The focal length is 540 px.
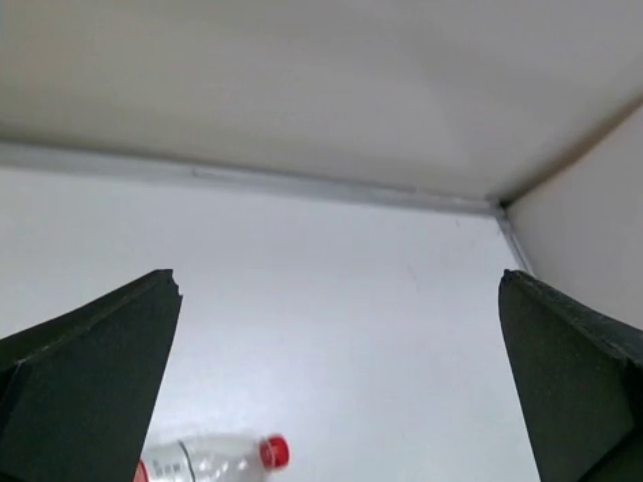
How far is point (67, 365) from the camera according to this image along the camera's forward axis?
0.10m

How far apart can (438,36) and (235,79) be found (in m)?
0.25

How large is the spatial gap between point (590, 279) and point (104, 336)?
0.96 meters

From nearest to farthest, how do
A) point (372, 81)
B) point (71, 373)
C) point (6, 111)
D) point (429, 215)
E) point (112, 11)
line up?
point (71, 373) < point (112, 11) < point (6, 111) < point (372, 81) < point (429, 215)

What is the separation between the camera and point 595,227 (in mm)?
915

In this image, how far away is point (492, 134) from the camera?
2.784ft

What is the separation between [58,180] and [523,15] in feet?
1.93

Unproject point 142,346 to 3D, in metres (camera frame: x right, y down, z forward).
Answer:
(-0.042, 0.025, 0.131)

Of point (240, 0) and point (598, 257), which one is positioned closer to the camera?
point (240, 0)

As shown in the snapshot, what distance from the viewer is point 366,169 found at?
33.56 inches

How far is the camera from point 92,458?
108mm

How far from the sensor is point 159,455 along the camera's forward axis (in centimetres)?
46.4

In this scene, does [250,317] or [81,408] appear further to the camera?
[250,317]

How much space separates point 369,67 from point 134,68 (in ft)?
0.90

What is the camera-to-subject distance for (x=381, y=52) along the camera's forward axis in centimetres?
64.4

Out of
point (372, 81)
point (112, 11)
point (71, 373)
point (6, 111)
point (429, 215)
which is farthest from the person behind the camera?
point (429, 215)

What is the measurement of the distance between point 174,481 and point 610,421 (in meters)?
0.43

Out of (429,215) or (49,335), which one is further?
(429,215)

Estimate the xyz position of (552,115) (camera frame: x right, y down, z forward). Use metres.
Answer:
(0.378, -0.205, 0.842)

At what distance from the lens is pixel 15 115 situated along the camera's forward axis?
1.978 feet

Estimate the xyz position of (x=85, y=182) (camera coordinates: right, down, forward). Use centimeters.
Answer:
(-26.9, -6.8, 62.5)

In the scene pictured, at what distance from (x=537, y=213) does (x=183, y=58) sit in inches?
28.60

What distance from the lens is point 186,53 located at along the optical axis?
0.58 metres
